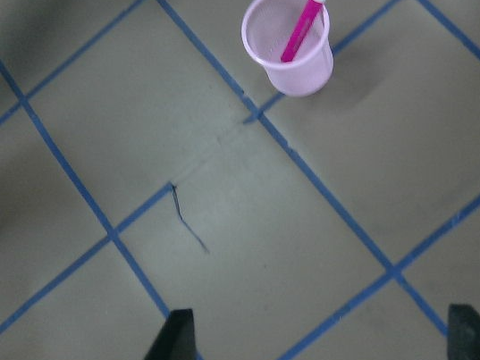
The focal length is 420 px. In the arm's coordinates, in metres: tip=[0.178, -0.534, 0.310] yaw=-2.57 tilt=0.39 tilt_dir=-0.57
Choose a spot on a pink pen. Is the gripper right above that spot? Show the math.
Pink pen: pixel (316, 0)
Where the gripper would land: (349, 283)
Offset right in the picture ≈ -0.010 m
Offset up in the picture ≈ 0.260 m
Picture right, in the arm's axes = (cos(yaw), sin(yaw)) = (cos(-2.57), sin(-2.57)) = (-0.841, -0.541)
Picture up, in the arm's axes = (-sin(yaw), cos(yaw)) = (0.541, -0.841)
Move = offset right × picture right + offset up × picture up = -0.010 × (-0.841, -0.541) + 0.260 × (0.541, -0.841) = (0.149, -0.213) m
New position = tip + move = (0.178, -0.534) + (0.149, -0.213) = (0.327, -0.747) m
Distance to move = √(0.149² + (-0.213)²) = 0.260 m
Lined up (within 0.02 m)? 0.260 ≥ 0.02, so no
